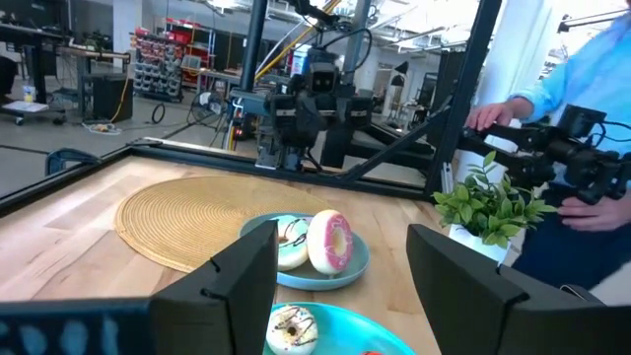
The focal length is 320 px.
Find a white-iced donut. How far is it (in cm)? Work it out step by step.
Pixel: (292, 225)
Edge pixels: (290, 215), (295, 268)
Apparent size = sqrt((295 - 290)**2 + (268 - 215)**2) = 53 px
Real size ~ 7.4 cm
Depth = focal length * real size / apparent size = 320 * 7.4 / 53 = 44.7 cm
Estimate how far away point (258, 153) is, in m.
0.763
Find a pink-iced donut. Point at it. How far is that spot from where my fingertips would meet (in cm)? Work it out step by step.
Where the fingertips would meet: pixel (347, 236), depth ~ 11.0 cm
Pink-iced donut: pixel (329, 236), depth ~ 40.0 cm
Forward = object depth - fingertip depth = 40.0 - 11.0 = 29.0 cm
Right of the fingertips ~ 0.4 cm
Down from the fingertips ~ 5.0 cm
Total distance = sqrt(forward**2 + right**2 + down**2) = sqrt(29.0**2 + 0.4**2 + 5.0**2) = 29.4 cm
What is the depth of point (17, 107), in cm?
298.1
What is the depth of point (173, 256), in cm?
40.5
